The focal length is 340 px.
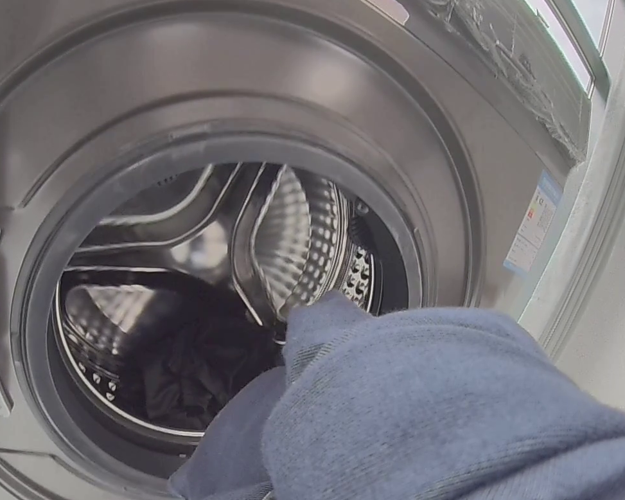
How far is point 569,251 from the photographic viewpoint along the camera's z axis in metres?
1.495

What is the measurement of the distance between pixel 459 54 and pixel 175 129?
0.631 ft

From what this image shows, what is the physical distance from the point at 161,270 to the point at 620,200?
2.400m

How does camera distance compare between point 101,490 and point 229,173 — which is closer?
point 101,490

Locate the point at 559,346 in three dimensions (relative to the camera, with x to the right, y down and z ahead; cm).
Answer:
(160.0, 56.5, 176.1)

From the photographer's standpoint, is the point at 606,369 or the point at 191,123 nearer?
the point at 191,123

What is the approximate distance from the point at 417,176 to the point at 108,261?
0.406 meters

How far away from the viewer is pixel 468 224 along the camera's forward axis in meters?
0.275

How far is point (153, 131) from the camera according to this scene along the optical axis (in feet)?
0.543

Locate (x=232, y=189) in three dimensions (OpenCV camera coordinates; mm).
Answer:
(-111, -86, 466)

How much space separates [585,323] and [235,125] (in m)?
2.523

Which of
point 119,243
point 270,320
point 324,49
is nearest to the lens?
point 324,49

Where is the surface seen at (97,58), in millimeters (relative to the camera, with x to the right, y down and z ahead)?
(-105, -98, 143)

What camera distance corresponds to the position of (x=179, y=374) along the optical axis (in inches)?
14.96

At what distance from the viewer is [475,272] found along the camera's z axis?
300 mm

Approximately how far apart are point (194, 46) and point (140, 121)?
0.047 metres

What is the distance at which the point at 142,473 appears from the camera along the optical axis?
0.731 ft

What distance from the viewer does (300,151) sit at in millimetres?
197

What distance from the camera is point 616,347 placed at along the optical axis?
1583mm

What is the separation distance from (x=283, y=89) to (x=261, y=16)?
42mm

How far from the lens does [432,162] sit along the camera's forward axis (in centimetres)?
24.2

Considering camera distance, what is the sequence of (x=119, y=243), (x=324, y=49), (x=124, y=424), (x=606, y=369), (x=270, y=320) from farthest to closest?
1. (x=606, y=369)
2. (x=270, y=320)
3. (x=119, y=243)
4. (x=124, y=424)
5. (x=324, y=49)

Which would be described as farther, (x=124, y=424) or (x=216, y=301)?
(x=216, y=301)
